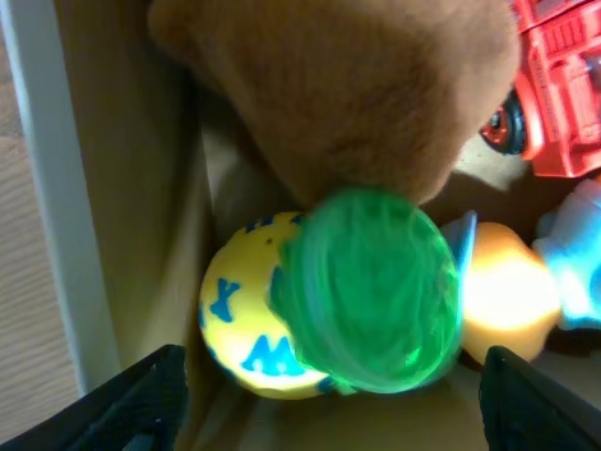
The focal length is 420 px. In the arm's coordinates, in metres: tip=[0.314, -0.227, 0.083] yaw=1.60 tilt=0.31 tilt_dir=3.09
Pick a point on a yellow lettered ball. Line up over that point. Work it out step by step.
Yellow lettered ball: pixel (240, 350)
Going straight down, the gripper lands at: (320, 269)
Gap right in the image ≈ -0.024 m
Gap up in the image ≈ -0.010 m
Image right, in the arm's axes = (cos(yaw), sin(yaw)) = (cos(1.60), sin(1.60)) = (-0.029, 1.000)
Image up, in the arm's axes = (-sin(yaw), cos(yaw)) = (-1.000, -0.029)
Move = gap right × image right + gap up × image up = -0.024 × (-0.029, 1.000) + (-0.010) × (-1.000, -0.029) = (0.011, -0.024) m
Goal = tip + move = (0.314, -0.227) + (0.011, -0.024) = (0.325, -0.251) m
Distance to move = √(0.011² + (-0.024)²) = 0.026 m
Lined up already (within 0.02 m)? 0.026 ≥ 0.02, so no
